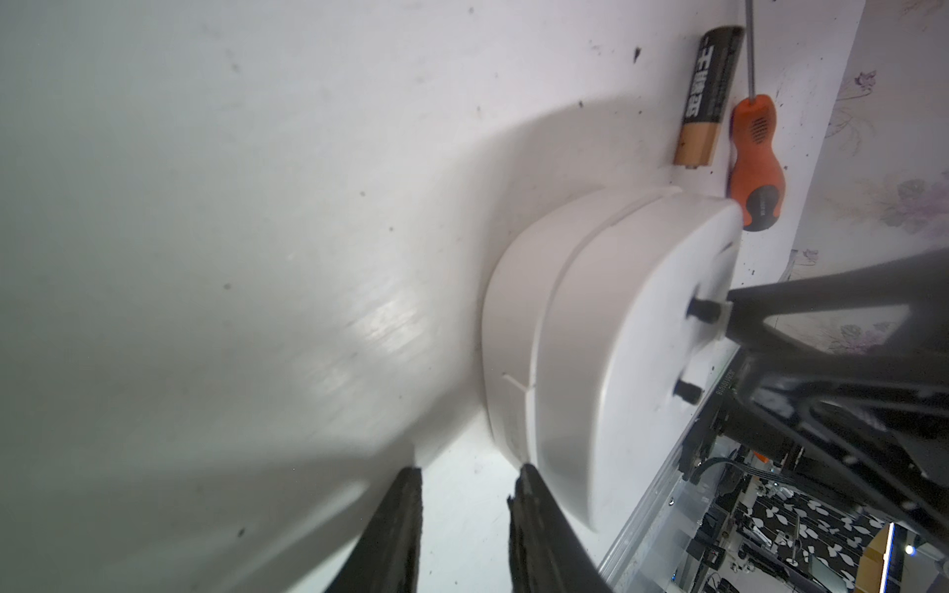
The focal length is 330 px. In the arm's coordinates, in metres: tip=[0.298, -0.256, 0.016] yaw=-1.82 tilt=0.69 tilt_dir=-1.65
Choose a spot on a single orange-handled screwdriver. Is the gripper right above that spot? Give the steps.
Single orange-handled screwdriver: at (755, 158)
Going straight down, the gripper lands at: (447, 455)
Error right in the image ≈ 0.211 m
Error up in the image ≈ 0.080 m
Image right, in the arm's axes = (cos(yaw), sin(yaw)) = (cos(-1.82), sin(-1.82)) = (-0.247, -0.969)
Image up, in the arm's axes = (-sin(yaw), cos(yaw)) = (0.969, -0.247)
Move = error right × image right + error up × image up = 0.211 × (-0.247, -0.969) + 0.080 × (0.969, -0.247) = (0.025, -0.224) m
New position = tip + move = (0.298, -0.256) + (0.025, -0.224) = (0.323, -0.480) m
Distance to move = √(0.025² + (-0.224)²) = 0.225 m
Lined up (within 0.02 m)? 0.225 ≥ 0.02, so no
